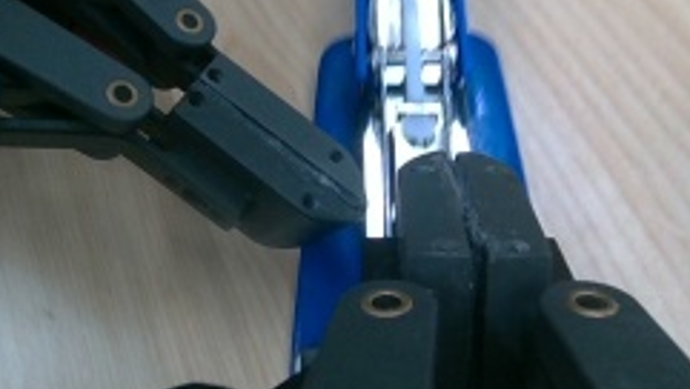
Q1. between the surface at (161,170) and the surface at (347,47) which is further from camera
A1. the surface at (347,47)

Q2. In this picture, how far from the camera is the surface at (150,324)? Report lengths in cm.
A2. 14.5 cm

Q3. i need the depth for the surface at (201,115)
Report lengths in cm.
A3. 11.0 cm

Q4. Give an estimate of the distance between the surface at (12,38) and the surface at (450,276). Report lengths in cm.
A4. 7.5 cm

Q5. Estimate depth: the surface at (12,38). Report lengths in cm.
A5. 9.9 cm

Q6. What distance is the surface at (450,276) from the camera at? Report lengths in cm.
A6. 7.6 cm

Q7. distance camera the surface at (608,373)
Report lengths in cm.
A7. 5.8 cm

